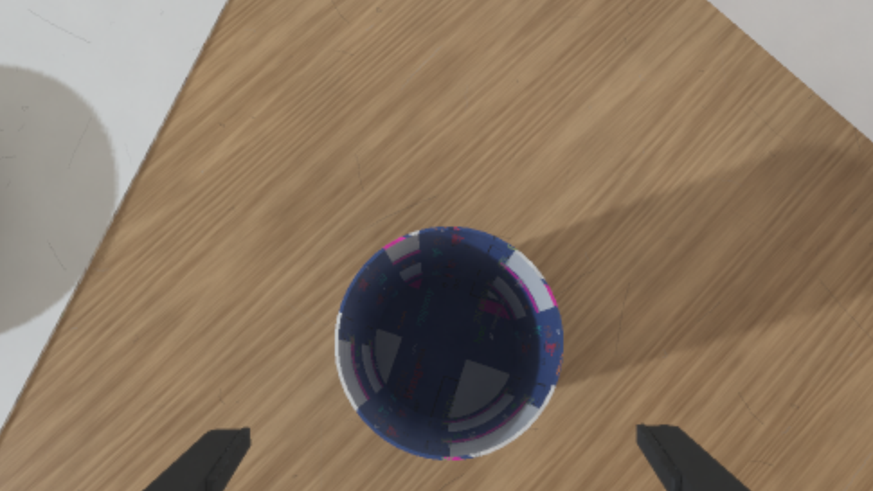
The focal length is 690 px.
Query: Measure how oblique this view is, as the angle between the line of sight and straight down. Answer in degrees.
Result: 9°
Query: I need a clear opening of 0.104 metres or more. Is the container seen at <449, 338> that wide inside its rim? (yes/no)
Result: no
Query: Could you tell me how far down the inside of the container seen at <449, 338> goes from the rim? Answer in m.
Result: 0.106 metres
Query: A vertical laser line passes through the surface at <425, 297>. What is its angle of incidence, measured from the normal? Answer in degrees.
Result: 0°
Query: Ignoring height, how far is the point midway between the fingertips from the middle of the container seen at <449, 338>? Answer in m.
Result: 0.022 metres
